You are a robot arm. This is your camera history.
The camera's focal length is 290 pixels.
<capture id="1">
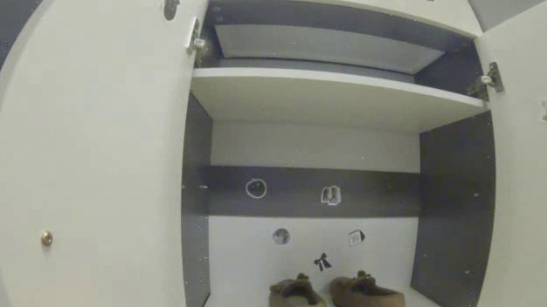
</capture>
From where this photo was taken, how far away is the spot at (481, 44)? ~0.384 metres
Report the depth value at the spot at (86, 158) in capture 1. ~0.151 metres
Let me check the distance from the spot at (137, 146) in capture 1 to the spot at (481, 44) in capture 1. ~0.583 metres
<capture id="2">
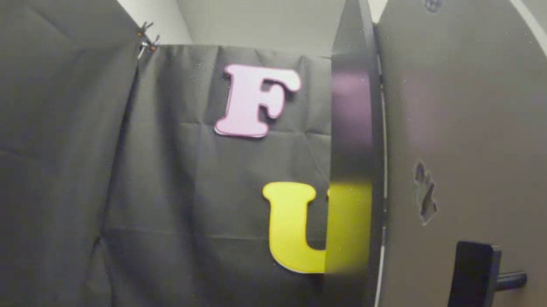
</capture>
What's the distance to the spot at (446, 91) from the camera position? ~0.226 metres
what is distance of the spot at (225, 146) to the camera ~0.950 metres
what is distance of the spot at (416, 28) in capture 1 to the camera ~0.428 metres
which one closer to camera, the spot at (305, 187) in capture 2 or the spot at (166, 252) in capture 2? the spot at (166, 252) in capture 2
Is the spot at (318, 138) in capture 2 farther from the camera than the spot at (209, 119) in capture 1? yes
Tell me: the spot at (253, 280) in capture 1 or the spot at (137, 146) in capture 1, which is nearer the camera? the spot at (137, 146) in capture 1
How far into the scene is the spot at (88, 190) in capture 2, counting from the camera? ~0.713 metres
